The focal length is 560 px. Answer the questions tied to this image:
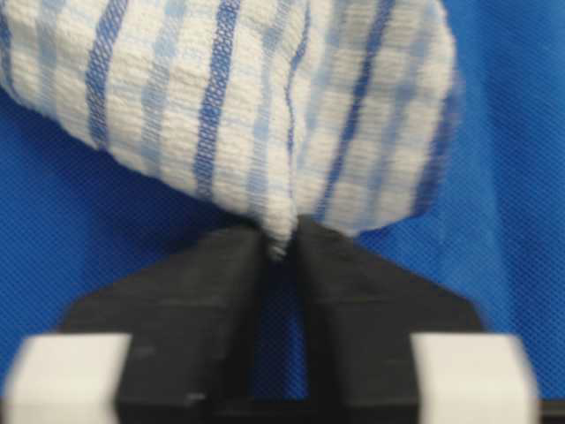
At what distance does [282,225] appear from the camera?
0.125 meters

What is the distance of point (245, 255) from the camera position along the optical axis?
0.356ft

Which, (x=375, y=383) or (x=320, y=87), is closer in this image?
(x=375, y=383)

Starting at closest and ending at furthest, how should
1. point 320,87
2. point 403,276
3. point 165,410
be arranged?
point 165,410 < point 403,276 < point 320,87

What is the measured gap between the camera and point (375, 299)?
0.081m

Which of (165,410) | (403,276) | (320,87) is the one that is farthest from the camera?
(320,87)

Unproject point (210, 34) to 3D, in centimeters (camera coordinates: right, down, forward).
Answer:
(-1.3, -3.7, 12.1)

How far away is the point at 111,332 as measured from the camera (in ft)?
0.245

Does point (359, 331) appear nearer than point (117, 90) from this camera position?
Yes

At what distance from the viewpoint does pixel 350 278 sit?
9.0 cm

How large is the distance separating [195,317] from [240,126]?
0.054 meters

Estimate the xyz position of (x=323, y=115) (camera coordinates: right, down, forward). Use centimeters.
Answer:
(1.3, -2.3, 13.9)

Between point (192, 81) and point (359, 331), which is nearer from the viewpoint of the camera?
point (359, 331)

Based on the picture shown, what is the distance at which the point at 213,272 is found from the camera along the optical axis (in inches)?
3.75

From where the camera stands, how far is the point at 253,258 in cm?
11.5

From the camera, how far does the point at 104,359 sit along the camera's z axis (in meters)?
0.068

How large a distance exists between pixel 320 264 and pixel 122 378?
4.3 cm

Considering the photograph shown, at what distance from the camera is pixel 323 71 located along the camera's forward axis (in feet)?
0.449

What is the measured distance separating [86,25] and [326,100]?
5.8cm

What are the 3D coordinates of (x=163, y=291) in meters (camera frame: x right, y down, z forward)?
(-0.017, 0.013, 0.087)

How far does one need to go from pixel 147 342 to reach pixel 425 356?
3.5 cm
